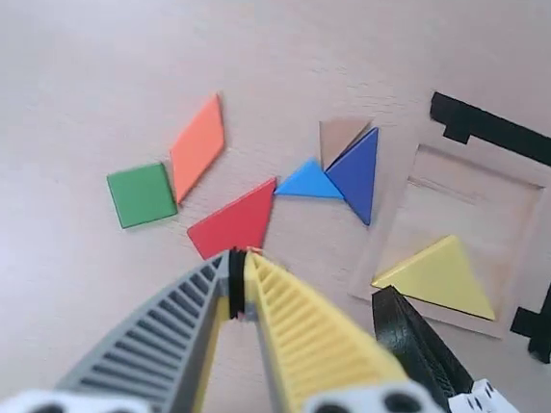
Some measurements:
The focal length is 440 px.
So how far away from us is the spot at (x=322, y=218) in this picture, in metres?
Approx. 0.297 metres
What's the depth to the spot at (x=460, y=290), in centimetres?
Approx. 30.7 centimetres
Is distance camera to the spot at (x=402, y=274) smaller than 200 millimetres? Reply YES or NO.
NO
